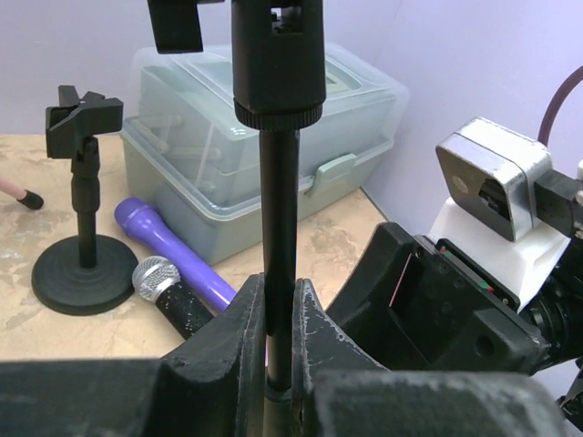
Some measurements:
point (566, 149) distance to camera: 515mm.
nearest to cam (the black tripod mic support at (279, 196)|the purple mic at (174, 253)): The black tripod mic support.
direct distance the black tripod mic support at (279, 196)–the black silver-headed mic at (159, 284): 367mm.
point (275, 187) or the round-based mic support at (84, 266) farther away: The round-based mic support at (84, 266).
the black silver-headed mic at (159, 284) camera distance: 436mm.
distance between the round-based mic support at (84, 266) and the purple mic at (174, 253): 97mm.
straight-line distance point (520, 188) to point (275, 187): 100mm.
point (49, 309) distance from lens: 419mm.
